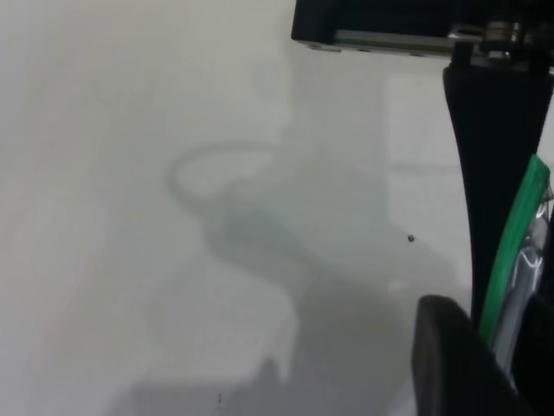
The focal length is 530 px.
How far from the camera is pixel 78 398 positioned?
270mm

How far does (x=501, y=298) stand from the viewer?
4.67 inches

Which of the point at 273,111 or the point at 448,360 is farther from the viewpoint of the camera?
the point at 273,111

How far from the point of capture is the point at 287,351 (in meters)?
0.290

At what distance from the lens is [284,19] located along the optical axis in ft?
1.228

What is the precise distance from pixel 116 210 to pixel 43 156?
0.054 meters

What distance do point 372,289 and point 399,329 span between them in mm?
27

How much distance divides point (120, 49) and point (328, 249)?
187mm

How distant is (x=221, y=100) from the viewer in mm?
343

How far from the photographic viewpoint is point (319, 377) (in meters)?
0.288

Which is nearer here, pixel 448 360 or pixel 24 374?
pixel 448 360

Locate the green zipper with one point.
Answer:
(511, 251)

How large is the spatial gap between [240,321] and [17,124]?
0.177 m

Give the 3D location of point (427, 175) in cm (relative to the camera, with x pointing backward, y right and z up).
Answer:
(-34.4, 9.3, 2.5)

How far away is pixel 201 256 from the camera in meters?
0.302

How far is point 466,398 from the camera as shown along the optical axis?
0.278ft

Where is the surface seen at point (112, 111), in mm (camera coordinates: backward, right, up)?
(-330, -106, 64)
